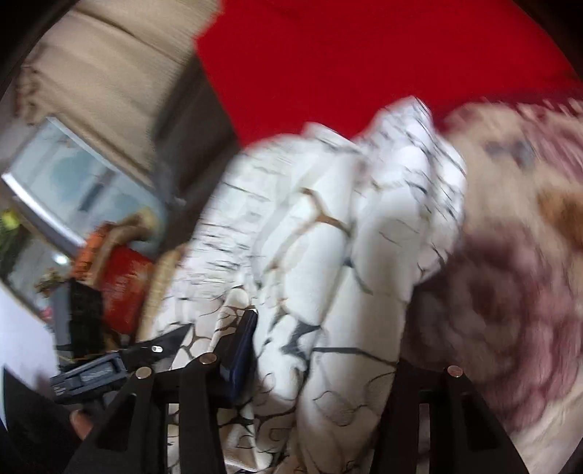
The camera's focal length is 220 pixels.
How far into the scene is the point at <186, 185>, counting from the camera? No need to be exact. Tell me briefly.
Maybe 67 cm.
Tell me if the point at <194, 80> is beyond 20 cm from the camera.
yes
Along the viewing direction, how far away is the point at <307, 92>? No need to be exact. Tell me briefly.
About 31 cm from the camera.
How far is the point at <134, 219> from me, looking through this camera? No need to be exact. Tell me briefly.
72 cm, roughly.
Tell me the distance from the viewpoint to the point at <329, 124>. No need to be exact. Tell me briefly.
32 cm from the camera.
